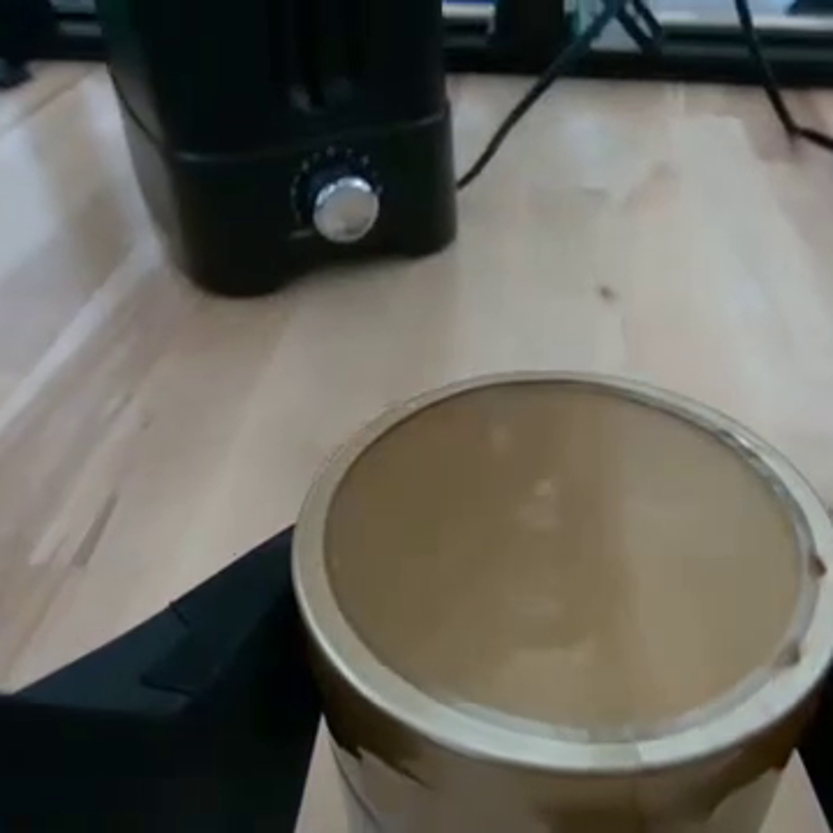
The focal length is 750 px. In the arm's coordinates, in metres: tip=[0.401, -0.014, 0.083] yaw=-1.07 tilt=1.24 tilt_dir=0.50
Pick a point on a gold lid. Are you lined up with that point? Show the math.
Gold lid: at (558, 556)
Spot straight below the gripper: (552, 548)
Gap right in the image ≈ 0.000 m
Gap up in the image ≈ -0.001 m
Image right, in the arm's axes = (cos(yaw), sin(yaw)) = (cos(-1.07), sin(-1.07)) = (0.480, -0.877)
Image up, in the arm's axes = (-sin(yaw), cos(yaw)) = (0.877, 0.480)
Move = gap right * image right + gap up * image up = 0.000 * (0.480, -0.877) + (-0.001) * (0.877, 0.480) = (-0.001, 0.000) m
New position = tip + move = (0.401, -0.014) + (-0.001, 0.000) = (0.400, -0.014) m
Length of the move = sqrt((-0.001)^2 + 0.000^2) = 0.001 m
Lined up (within 0.02 m)? 0.001 < 0.02, so yes
